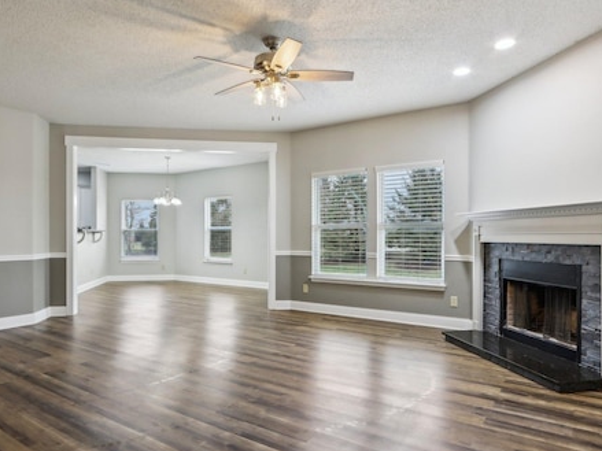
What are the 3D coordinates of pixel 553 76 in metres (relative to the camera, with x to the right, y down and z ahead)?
(2.22, -1.31, 3.66)

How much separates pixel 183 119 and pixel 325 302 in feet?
10.6

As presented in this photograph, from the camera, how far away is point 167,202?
359 inches

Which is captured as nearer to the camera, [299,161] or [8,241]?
[8,241]

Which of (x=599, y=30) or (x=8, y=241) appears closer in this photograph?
(x=599, y=30)

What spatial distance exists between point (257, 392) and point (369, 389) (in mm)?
830

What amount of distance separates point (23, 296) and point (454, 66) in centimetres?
570

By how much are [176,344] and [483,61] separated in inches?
160

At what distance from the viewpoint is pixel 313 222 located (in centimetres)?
614

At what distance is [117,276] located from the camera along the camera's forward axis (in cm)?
1013

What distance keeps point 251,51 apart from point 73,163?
3.72 meters

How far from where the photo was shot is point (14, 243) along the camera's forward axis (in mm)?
5214

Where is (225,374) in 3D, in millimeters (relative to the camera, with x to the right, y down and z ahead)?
(-618, 1230, 3360)

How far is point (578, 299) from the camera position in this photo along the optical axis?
3.35 m

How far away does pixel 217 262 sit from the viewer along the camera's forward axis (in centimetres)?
961

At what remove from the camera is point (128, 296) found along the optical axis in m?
7.73

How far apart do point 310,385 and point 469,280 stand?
2659 mm

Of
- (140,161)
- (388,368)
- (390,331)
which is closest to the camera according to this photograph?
(388,368)

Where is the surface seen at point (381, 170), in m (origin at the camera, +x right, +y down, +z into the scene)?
(1.08, -0.72, 5.51)

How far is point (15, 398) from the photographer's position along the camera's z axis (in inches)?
113

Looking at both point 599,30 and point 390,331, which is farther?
point 390,331

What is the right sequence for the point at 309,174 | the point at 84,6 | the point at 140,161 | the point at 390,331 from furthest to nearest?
1. the point at 140,161
2. the point at 309,174
3. the point at 390,331
4. the point at 84,6

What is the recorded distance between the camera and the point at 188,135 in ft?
20.3
